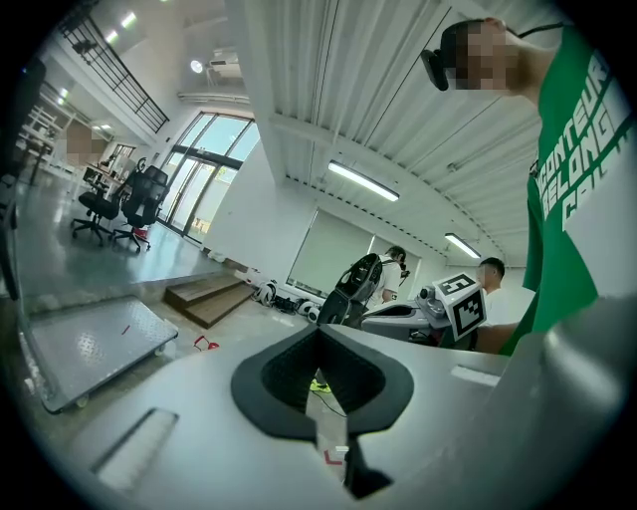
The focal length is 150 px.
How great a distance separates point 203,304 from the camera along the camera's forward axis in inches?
62.24

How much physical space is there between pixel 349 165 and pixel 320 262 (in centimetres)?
231.9

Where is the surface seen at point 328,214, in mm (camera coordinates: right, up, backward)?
(296, 930, -3856)

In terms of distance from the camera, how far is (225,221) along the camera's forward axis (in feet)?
11.246

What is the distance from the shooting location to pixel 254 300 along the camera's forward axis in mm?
2771

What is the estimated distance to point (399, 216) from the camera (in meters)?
3.184

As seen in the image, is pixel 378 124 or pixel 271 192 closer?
pixel 378 124

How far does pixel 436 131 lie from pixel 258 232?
373.5cm

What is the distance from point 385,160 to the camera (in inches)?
71.52

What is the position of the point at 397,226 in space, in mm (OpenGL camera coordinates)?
(2149, 635, -3738)

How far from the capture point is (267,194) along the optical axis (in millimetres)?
3595

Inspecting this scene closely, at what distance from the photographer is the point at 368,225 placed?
12.613 ft

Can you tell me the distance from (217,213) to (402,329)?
433.6cm

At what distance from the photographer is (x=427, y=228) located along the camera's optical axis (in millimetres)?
3022

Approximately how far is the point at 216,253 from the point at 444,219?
5.028m

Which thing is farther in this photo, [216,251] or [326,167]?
[216,251]

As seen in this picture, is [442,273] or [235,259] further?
[442,273]

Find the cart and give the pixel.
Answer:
(89, 348)
